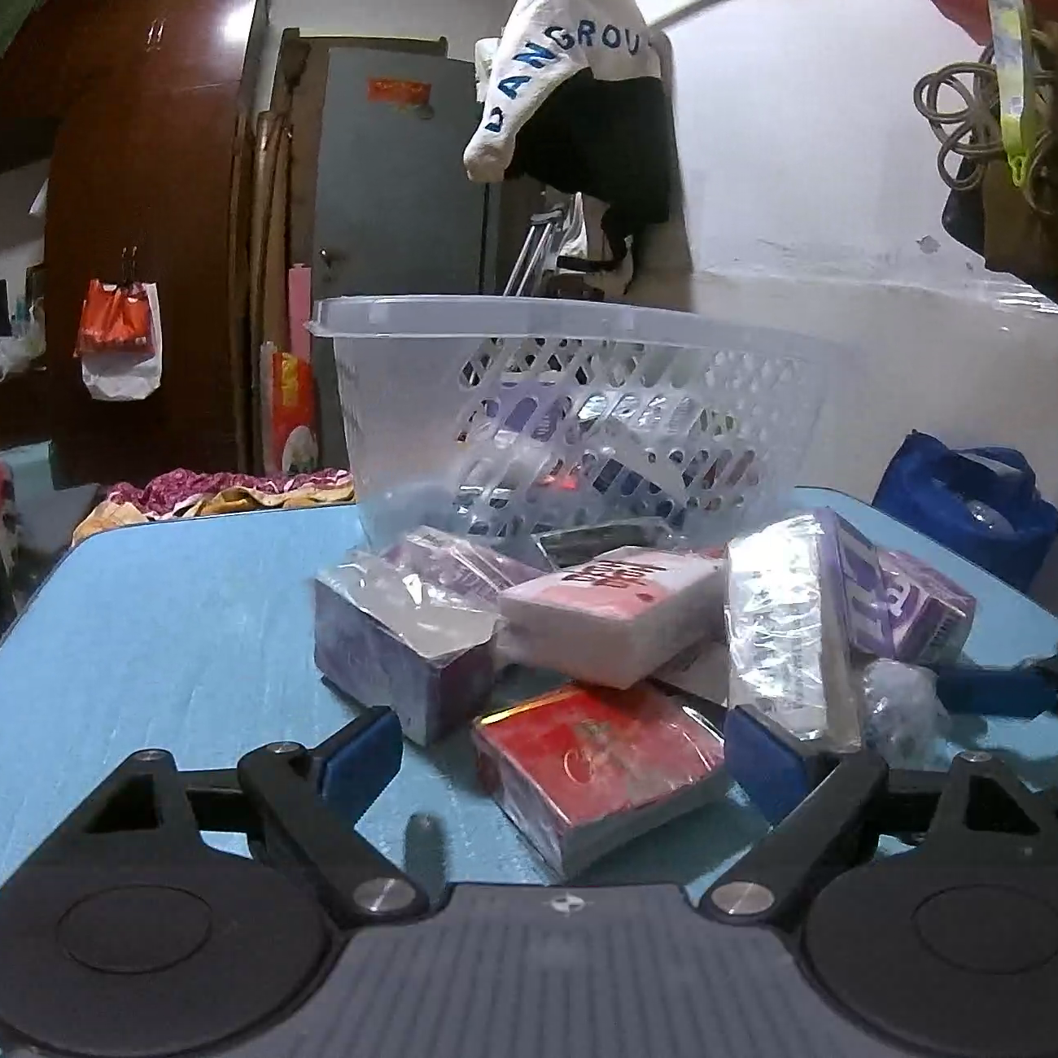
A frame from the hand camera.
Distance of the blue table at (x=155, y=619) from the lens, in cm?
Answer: 23.0 cm.
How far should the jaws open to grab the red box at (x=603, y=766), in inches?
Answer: About 2.3 in across.
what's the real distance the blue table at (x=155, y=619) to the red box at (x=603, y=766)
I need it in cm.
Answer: That's roughly 21.2 cm.
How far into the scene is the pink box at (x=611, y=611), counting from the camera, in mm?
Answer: It's roughly 168 mm from the lens.
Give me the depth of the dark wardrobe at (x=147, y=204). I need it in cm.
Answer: Looks like 147.2 cm.
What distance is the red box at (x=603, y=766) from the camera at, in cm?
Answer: Roughly 14.8 cm.
